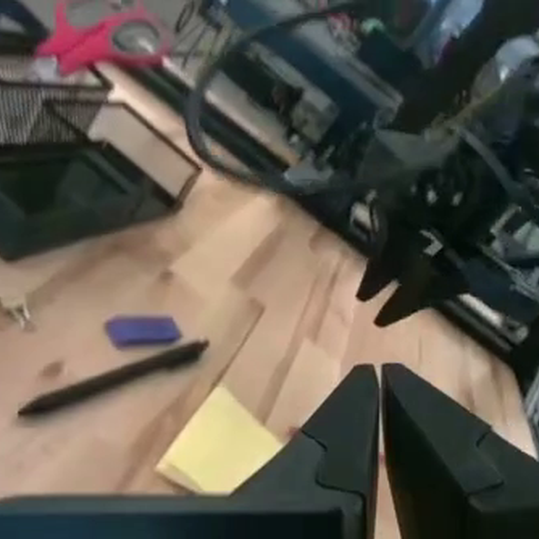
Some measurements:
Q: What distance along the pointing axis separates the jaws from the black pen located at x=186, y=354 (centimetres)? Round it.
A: About 24 centimetres along the axis.
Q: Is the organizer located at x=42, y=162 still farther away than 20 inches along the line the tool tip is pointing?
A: nope
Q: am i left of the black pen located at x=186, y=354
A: nope
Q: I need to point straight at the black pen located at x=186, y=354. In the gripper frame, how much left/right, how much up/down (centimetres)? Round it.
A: Move the gripper 12 centimetres to the left and 11 centimetres down.
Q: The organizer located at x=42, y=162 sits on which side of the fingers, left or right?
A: My answer: left.
